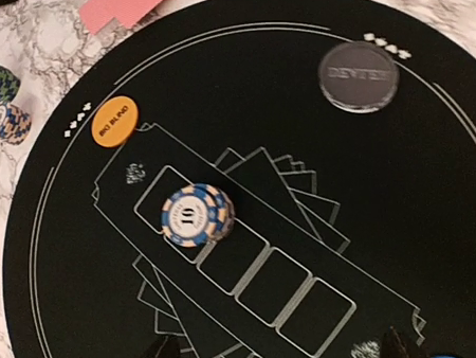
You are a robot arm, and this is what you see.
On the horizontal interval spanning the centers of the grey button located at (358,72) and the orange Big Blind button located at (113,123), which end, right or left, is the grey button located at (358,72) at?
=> Right.
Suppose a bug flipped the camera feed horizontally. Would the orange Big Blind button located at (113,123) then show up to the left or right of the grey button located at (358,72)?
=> Right.
